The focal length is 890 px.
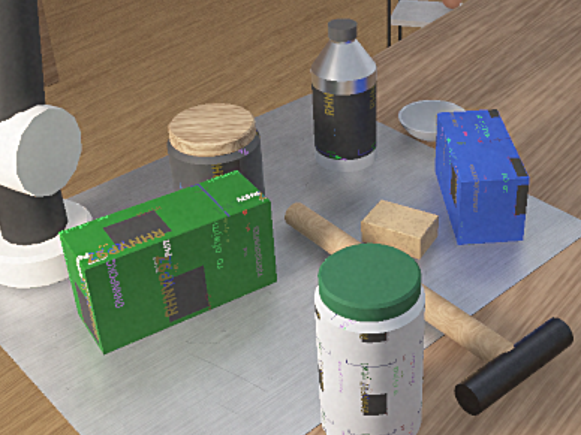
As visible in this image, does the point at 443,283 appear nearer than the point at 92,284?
No

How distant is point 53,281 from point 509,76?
24.68 inches

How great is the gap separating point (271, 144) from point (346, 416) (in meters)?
0.46

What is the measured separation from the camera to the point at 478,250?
2.733ft

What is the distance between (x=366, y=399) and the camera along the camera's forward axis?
60.6 centimetres

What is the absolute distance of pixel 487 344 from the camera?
2.285ft

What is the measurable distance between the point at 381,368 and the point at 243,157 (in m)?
0.32

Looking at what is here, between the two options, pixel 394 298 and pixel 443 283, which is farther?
pixel 443 283

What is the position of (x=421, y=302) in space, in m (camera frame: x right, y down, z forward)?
(0.087, 0.057, 0.590)

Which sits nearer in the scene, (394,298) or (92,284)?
(394,298)

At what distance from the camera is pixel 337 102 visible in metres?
0.91

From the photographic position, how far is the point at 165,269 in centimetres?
73.9

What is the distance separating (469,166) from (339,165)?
0.18 m

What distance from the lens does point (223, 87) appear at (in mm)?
2741

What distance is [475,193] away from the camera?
80.8cm

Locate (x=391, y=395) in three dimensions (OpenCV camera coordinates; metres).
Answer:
(0.068, 0.120, 0.606)

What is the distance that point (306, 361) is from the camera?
0.73 meters
